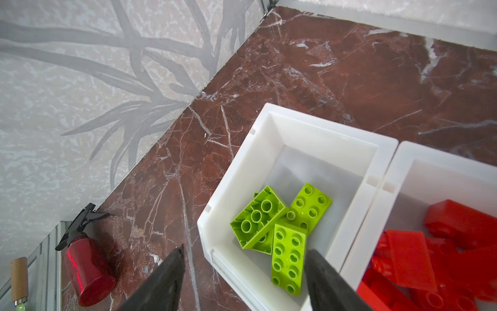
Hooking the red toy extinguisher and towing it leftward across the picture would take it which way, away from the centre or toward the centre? away from the centre
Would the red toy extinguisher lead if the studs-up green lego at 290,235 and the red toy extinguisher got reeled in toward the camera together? no
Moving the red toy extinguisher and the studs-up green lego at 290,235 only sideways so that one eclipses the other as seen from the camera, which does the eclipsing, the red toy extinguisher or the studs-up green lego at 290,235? the studs-up green lego
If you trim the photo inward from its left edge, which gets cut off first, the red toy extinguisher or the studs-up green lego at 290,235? the red toy extinguisher
